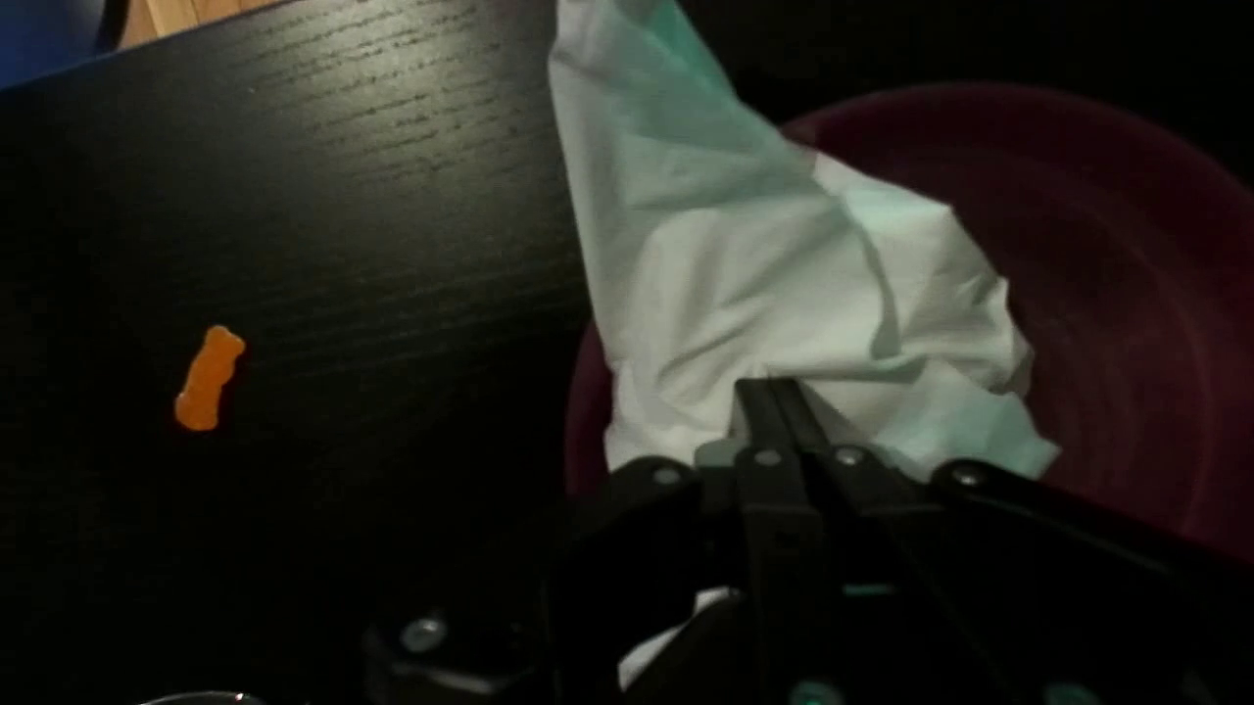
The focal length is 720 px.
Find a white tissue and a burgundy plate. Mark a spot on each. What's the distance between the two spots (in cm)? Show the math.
White tissue: pixel (777, 265), depth ≈ 16.3 cm
Burgundy plate: pixel (1108, 216), depth ≈ 18.0 cm
Offset across the image ≈ 8.7 cm
Depth offset = 18.0 − 16.3 = 1.7 cm
Total distance = √(offset across the image² + depth offset²) = √(8.7² + 1.7²) = 8.9 cm
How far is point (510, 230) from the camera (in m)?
0.20
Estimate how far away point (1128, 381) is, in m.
0.19
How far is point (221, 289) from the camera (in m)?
0.21
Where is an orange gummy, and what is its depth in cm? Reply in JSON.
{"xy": [211, 370], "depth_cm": 21.9}
